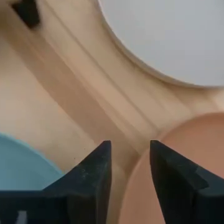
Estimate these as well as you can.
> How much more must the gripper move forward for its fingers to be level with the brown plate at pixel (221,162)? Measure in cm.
6.3 cm in the pointing direction.
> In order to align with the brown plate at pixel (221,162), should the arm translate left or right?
The brown plate at pixel (221,162)? right.
